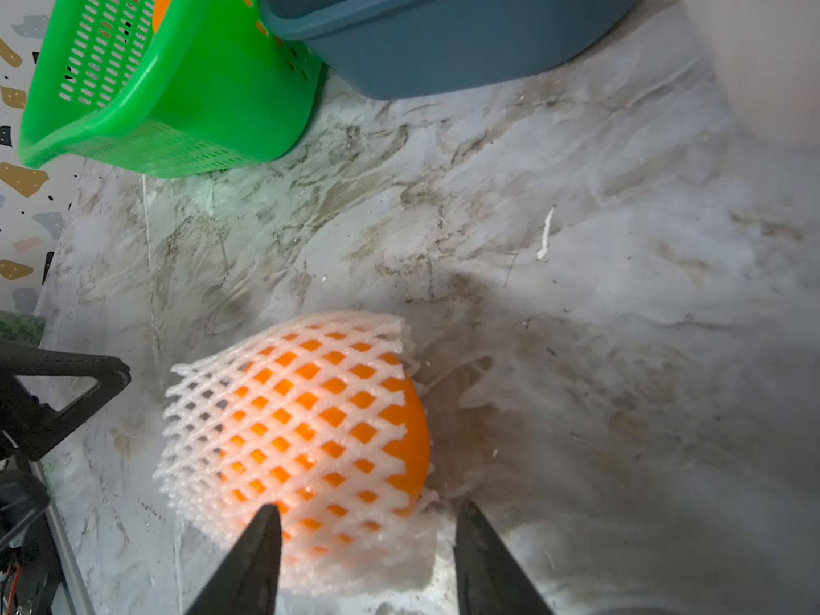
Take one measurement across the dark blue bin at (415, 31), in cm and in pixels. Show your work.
Actual span: about 12.4 cm
Opposite edges: (274, 32), (606, 32)
Span in the image = 606 - 274 = 332 px
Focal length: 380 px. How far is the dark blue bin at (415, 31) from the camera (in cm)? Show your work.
Depth = focal length * actual span / span in the image = 380 * 12.4 / 332 = 14.2 cm
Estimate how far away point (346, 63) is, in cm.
16.4
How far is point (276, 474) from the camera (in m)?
0.11
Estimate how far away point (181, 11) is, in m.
0.14
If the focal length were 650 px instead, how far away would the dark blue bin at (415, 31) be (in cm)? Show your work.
Depth = focal length * actual span / span in the image = 650 * 12.4 / 332 = 24.3 cm
